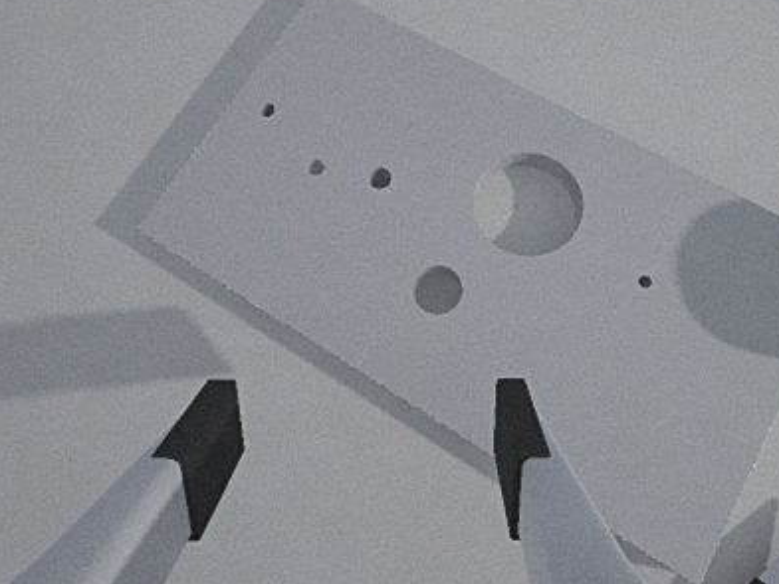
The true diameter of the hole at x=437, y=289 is 0.017m.
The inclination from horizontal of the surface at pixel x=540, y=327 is 0°.
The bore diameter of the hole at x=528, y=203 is 0.037m.
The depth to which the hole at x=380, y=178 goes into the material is 0.009m.
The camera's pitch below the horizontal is 79°.
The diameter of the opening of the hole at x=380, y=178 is 0.008m.
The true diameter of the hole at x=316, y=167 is 0.006m.
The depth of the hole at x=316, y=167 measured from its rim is 0.004m.
